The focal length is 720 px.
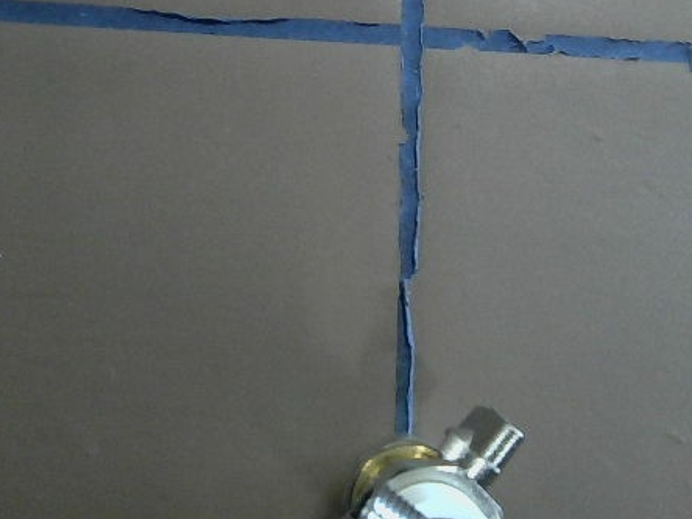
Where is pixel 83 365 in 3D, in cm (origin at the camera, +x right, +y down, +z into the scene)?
(-9.8, 4.0, 27.9)

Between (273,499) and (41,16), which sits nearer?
(273,499)

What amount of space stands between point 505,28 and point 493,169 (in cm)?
6.4

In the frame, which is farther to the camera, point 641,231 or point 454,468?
point 641,231

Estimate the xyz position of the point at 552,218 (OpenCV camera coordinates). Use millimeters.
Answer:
(86, -17, 295)

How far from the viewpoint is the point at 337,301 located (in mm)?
287

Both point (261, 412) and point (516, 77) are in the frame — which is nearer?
point (261, 412)

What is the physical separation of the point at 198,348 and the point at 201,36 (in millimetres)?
128

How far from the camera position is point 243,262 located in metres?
0.29

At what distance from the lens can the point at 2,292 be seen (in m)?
0.28

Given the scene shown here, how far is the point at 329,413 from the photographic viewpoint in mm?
280

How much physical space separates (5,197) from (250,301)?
103mm

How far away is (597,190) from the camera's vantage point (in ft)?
0.98

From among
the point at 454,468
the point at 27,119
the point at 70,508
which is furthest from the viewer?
the point at 27,119

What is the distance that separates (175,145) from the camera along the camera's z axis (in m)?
0.29

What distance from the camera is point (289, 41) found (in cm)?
30.3

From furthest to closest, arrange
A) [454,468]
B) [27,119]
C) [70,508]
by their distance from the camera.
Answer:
[27,119]
[70,508]
[454,468]

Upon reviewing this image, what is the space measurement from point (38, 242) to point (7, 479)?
3.43 inches

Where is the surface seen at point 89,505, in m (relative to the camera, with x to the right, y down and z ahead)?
(-0.093, 0.089, 0.272)

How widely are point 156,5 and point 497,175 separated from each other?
6.27 inches

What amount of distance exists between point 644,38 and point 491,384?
16.8 cm

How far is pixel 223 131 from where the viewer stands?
29.5 centimetres

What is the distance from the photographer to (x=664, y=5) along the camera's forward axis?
1.026 ft
